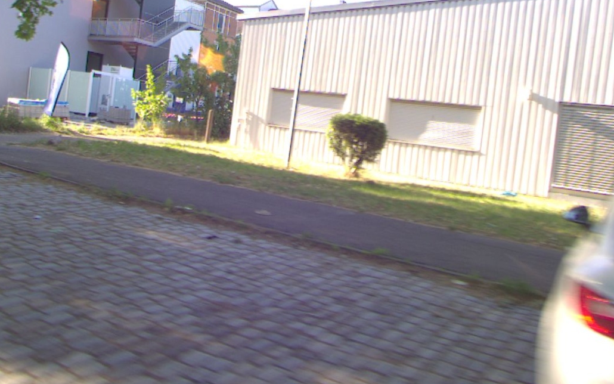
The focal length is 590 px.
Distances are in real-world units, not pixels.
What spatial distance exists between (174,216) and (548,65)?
12.5m

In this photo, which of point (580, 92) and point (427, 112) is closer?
point (580, 92)

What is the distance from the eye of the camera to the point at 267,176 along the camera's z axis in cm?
1272

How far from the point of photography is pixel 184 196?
362 inches

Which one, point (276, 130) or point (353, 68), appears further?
point (276, 130)

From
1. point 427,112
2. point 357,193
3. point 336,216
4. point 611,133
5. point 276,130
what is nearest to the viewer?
point 336,216

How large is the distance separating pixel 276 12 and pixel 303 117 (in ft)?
12.4

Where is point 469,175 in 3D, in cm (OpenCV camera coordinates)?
(480, -49, 1753)

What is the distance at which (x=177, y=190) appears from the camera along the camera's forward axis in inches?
385

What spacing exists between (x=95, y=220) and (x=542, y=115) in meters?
13.2

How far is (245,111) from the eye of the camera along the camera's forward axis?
70.2 feet

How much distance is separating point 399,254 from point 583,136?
11.4 m

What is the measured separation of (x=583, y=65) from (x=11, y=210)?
572 inches

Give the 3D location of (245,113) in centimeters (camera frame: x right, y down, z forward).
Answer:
(-224, -277, 2135)

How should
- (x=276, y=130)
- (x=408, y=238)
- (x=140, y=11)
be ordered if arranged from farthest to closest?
(x=140, y=11), (x=276, y=130), (x=408, y=238)

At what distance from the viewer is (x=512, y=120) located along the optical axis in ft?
55.2

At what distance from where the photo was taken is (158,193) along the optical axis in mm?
9248

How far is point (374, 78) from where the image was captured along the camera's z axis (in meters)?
18.9

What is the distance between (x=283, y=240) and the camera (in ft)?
23.6

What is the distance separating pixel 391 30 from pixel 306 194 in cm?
976

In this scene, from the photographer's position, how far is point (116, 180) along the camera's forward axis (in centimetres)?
999

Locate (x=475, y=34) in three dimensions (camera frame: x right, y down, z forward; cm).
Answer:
(499, -450, 1725)

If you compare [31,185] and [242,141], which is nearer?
[31,185]
